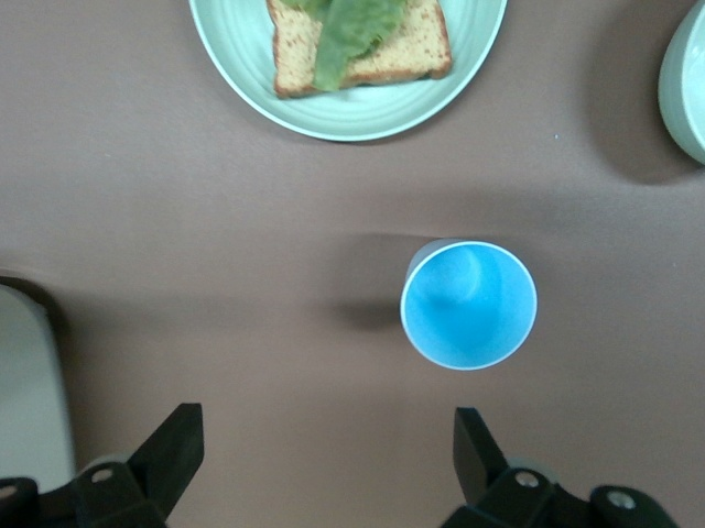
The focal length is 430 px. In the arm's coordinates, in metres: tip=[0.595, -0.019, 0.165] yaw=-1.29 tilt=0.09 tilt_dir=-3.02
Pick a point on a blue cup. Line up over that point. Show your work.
Blue cup: pixel (468, 296)
Going straight down, the gripper lands at: (345, 310)
Error right in the picture ≈ 0.094 m
Error up in the picture ≈ 0.010 m
Picture right, in the arm's axes = (cos(yaw), sin(yaw)) = (cos(-1.29), sin(-1.29)) = (0.277, -0.961)
Picture up, in the arm's axes = (-sin(yaw), cos(yaw)) = (0.961, 0.277)
Move = error right × picture right + error up × picture up = 0.094 × (0.277, -0.961) + 0.010 × (0.961, 0.277) = (0.036, -0.088) m
New position = tip + move = (0.595, -0.019) + (0.036, -0.088) = (0.631, -0.107) m
Length of the move = √(0.036² + (-0.088)²) = 0.095 m
Already lined up (within 0.02 m)? 0.095 ≥ 0.02, so no
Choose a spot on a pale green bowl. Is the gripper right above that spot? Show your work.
Pale green bowl: pixel (681, 79)
Going straight down, the gripper lands at: (345, 310)
Error right in the picture ≈ 0.199 m
Error up in the picture ≈ 0.151 m
Picture right, in the arm's axes = (cos(yaw), sin(yaw)) = (cos(-1.29), sin(-1.29)) = (0.277, -0.961)
Picture up, in the arm's axes = (-sin(yaw), cos(yaw)) = (0.961, 0.277)
Move = error right × picture right + error up × picture up = 0.199 × (0.277, -0.961) + 0.151 × (0.961, 0.277) = (0.200, -0.149) m
New position = tip + move = (0.595, -0.019) + (0.200, -0.149) = (0.795, -0.168) m
Length of the move = √(0.200² + (-0.149)²) = 0.249 m
Lined up (within 0.02 m)? 0.249 ≥ 0.02, so no
